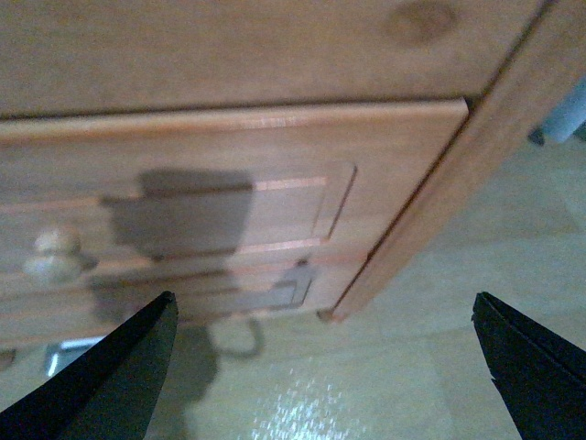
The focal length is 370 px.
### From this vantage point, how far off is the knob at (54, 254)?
~7.3 inches

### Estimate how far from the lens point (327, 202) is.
~7.7 inches

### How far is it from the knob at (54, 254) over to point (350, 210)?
~6.2 inches

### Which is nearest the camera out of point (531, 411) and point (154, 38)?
Point (531, 411)

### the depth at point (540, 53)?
~5.1 inches

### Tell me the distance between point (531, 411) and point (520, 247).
~23.9 inches

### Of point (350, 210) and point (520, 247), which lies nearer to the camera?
Point (350, 210)

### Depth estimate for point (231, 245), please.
~8.5 inches

